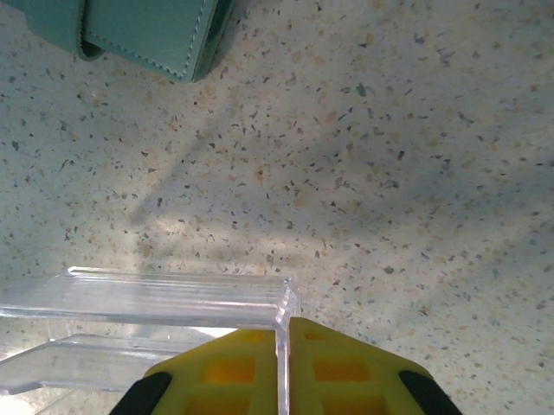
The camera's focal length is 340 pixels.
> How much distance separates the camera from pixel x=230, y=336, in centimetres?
Approximately 7.9 cm.
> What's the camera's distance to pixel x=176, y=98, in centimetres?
Roughly 14.0 cm.
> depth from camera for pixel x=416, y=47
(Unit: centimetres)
12.3 cm, roughly.
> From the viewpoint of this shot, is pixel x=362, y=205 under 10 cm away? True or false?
false
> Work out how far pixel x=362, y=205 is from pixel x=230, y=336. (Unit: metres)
0.082 m or so.
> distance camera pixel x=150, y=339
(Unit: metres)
Its depth is about 0.153 m.
